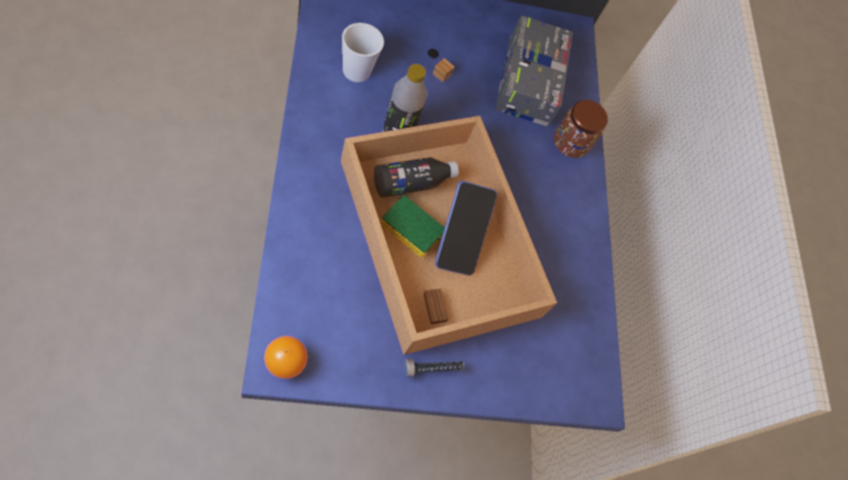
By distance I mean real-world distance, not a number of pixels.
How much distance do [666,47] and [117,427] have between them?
1667mm

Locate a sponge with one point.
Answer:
(412, 226)

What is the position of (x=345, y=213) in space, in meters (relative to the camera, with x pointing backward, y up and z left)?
(-1.305, 0.047, 0.139)

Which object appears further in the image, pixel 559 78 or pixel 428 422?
pixel 428 422

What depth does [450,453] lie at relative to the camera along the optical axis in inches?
82.66

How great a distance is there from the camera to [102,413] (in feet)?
6.410

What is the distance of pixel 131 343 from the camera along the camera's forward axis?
2.046m

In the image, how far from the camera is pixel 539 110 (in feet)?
4.735

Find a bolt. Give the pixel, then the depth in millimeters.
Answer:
(430, 366), 1194 millimeters

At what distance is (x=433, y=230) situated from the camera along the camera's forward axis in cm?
129.3

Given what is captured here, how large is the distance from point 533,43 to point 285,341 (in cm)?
77.9

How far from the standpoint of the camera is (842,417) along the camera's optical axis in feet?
7.924

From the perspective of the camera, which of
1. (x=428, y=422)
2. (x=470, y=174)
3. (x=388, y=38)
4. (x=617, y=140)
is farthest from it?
(x=428, y=422)

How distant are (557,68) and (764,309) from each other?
23.61 inches

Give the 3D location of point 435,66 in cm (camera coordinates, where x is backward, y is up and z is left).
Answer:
(-145.7, 34.4, -2.3)

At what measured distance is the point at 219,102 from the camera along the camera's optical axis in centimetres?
243.2

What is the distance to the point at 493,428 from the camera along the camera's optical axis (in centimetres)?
215.7

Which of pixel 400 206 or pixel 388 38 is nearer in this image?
pixel 400 206

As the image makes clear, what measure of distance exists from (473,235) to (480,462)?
1051 millimetres
